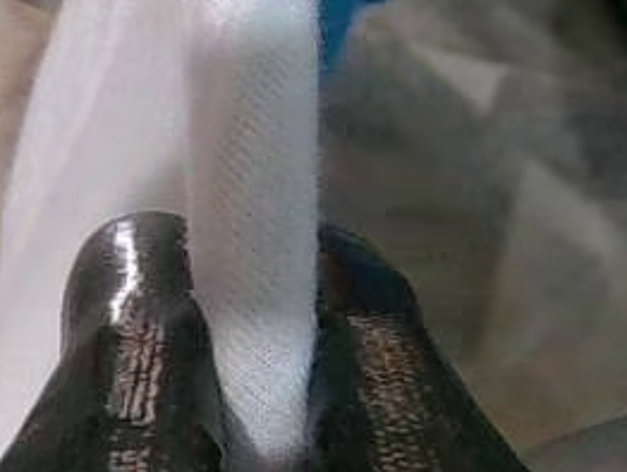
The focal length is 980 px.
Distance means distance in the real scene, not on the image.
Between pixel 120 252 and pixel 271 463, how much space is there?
20mm

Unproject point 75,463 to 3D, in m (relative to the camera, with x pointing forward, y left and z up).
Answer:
(0.060, 0.015, -0.014)

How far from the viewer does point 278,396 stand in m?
0.069

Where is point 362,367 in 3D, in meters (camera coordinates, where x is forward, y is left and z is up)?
(0.069, -0.003, -0.009)

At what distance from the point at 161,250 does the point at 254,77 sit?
1.6cm

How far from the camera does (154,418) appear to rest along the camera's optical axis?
0.063m

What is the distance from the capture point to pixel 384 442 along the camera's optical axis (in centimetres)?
6.4

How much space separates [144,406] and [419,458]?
0.70 inches

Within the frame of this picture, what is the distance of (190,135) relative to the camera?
71mm

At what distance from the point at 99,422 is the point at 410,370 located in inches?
0.85

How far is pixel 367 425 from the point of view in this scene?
0.065 meters

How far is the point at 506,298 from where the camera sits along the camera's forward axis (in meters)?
1.136

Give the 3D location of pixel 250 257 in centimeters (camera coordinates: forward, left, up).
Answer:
(6.9, 0.5, -0.1)

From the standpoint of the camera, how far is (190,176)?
71mm

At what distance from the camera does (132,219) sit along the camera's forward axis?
7.8cm

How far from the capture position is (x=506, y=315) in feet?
3.677
